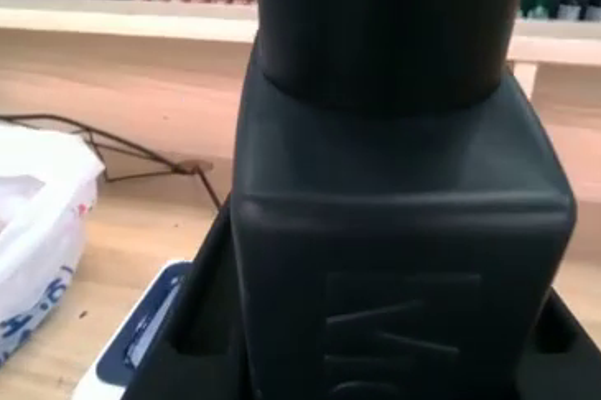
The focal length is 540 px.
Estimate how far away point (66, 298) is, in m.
0.39
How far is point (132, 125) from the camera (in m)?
0.64
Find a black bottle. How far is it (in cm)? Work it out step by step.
Pixel: (402, 204)
Edges: (234, 181), (567, 181)
Size in pixels = 567 - 234 = 333 px
Real size ≈ 3.6 cm
Depth = focal length * real size / size in pixels = 540 * 3.6 / 333 = 5.8 cm
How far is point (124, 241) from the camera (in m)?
0.46
